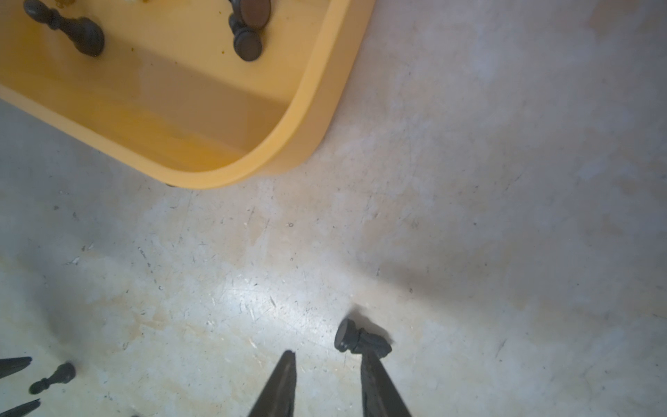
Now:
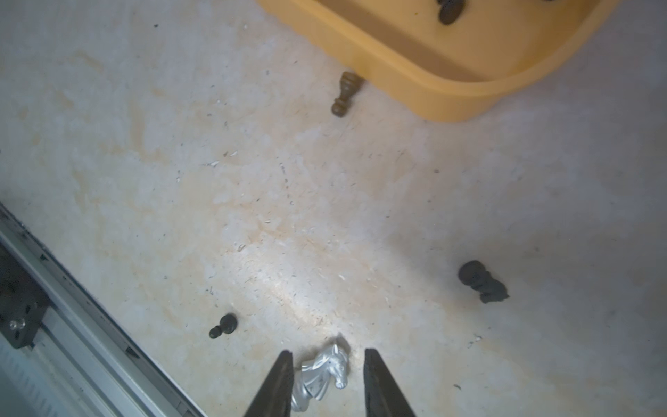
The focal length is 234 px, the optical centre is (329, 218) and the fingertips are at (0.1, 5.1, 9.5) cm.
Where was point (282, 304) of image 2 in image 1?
[180, 397]
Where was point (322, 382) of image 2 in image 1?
out of view
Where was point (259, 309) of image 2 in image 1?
[159, 406]
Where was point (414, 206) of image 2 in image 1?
[278, 267]
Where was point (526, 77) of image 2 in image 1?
[273, 144]
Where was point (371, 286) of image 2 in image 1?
[258, 362]
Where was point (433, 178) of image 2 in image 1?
[289, 233]
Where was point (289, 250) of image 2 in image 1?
[172, 338]
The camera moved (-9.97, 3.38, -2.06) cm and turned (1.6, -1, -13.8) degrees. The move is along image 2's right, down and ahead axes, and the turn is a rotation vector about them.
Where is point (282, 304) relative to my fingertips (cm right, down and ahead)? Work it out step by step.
Match in image 1: (180, 397)
Lens distortion: small
With the camera's turn undone = (180, 397) rotated by (-1.6, 1, 13.8) degrees = (144, 364)
Parallax in x = 144 - 282 = -138 px
Pixels from centre = 144 - 329 = -185 px
Depth = (focal length * move right - pixels from centre * move ahead) / parallax = (234 * (-9.97) - (-185) * (-2.06)) / (-138) = (-2332.98 - 381.1) / (-138) = -2714.08 / (-138) = 19.7 cm
Right of the camera: about -3.9 cm
Down from the camera: about 6.7 cm
Offset = (right, down, depth) - fingertips = (-3.9, 6.7, 19.7) - (0.1, 5.1, 9.5) = (-4.0, 1.6, 10.2) cm
Between the fingers? no
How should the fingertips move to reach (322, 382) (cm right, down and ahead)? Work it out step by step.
Match in image 1: out of view, so can't triangulate
Depth: about 17.4 cm
Right of the camera: about -0.5 cm
Down from the camera: about 11.4 cm
Offset = (right, down, depth) - fingertips = (-0.5, 11.4, 17.4) - (0.1, 5.1, 9.5) = (-0.6, 6.3, 7.9) cm
Between the fingers? no
